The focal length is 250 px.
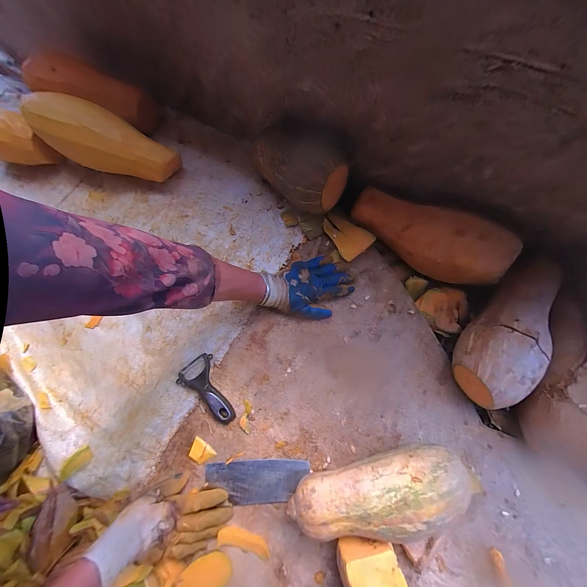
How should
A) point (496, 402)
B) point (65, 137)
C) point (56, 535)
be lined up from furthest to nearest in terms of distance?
point (65, 137) > point (56, 535) > point (496, 402)

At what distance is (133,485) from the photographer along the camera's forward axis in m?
0.42

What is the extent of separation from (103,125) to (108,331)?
40.1 cm

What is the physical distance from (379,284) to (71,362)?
61.0cm

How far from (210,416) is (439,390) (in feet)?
1.33

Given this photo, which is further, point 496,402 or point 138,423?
point 138,423

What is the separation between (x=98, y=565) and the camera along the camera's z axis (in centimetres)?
31.1

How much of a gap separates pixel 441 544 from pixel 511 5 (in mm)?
678

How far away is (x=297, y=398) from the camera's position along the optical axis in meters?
0.44

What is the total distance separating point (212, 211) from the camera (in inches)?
21.02

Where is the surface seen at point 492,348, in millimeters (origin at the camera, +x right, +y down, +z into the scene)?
(300, 83, 375)

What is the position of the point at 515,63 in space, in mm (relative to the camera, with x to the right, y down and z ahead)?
(241, -251, 270)

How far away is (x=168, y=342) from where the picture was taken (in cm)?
47.3

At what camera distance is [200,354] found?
18.34 inches

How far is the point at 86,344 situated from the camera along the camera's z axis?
47.6 cm

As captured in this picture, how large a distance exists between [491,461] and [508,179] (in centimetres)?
45.5

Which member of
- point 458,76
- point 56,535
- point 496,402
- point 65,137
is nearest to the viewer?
point 458,76

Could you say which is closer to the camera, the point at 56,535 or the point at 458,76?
the point at 458,76

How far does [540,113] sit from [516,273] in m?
0.27

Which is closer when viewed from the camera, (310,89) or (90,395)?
(310,89)

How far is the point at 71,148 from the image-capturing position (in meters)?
0.49

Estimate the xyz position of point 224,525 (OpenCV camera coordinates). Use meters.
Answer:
(-0.110, 0.369, 0.395)

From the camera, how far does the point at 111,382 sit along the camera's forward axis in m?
0.46
